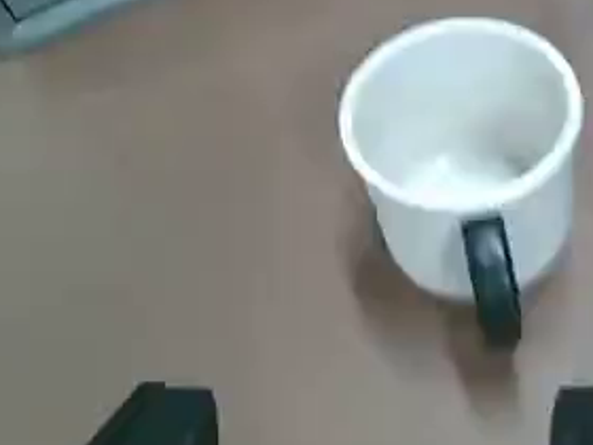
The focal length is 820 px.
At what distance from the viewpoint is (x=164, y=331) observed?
1.299 ft

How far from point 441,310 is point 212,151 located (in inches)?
6.21

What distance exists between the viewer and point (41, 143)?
0.484 m

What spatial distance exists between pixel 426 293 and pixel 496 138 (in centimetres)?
7.9

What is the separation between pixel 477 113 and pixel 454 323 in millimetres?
95

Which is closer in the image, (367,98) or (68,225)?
(367,98)

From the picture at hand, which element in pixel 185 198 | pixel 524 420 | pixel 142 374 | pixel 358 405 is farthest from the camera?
pixel 185 198

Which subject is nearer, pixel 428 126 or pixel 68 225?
pixel 428 126

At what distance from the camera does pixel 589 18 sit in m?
0.430

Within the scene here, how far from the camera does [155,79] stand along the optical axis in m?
0.489

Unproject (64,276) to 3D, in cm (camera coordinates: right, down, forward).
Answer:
(-11.1, 2.5, 42.9)

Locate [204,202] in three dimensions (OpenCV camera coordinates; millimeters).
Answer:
(-45, -11, 431)

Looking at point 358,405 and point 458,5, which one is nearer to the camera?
point 358,405

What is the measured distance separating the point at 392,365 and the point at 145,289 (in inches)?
5.07

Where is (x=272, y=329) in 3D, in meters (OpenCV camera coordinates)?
(-0.010, 0.047, 0.381)

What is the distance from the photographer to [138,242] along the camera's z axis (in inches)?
16.86

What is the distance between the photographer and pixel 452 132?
37.8 cm

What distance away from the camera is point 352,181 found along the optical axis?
41.3 centimetres

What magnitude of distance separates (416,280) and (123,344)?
13.7 cm

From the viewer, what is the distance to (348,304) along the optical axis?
0.377 meters

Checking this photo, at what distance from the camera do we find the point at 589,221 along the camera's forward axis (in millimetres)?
364

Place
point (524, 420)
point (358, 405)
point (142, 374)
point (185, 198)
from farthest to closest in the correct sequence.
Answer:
1. point (185, 198)
2. point (142, 374)
3. point (358, 405)
4. point (524, 420)

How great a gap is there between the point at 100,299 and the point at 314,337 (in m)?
0.109
